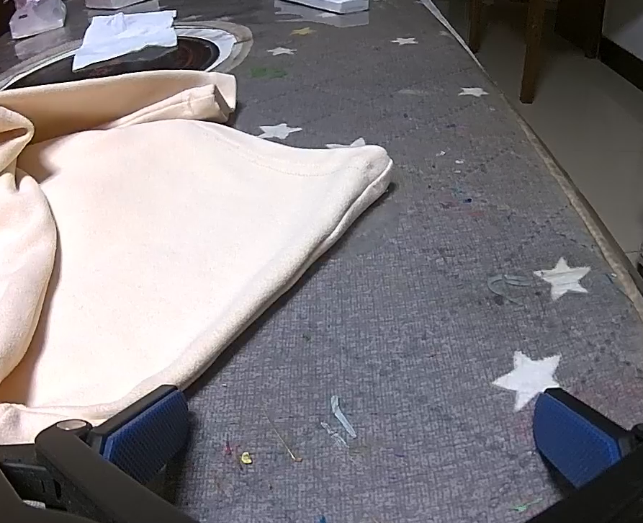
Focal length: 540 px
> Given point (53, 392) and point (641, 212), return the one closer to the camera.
point (53, 392)
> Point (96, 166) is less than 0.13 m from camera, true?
nope
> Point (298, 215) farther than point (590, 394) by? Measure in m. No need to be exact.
0.07 m
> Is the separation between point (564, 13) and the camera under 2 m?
nope
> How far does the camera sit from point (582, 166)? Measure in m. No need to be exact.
1.62 m
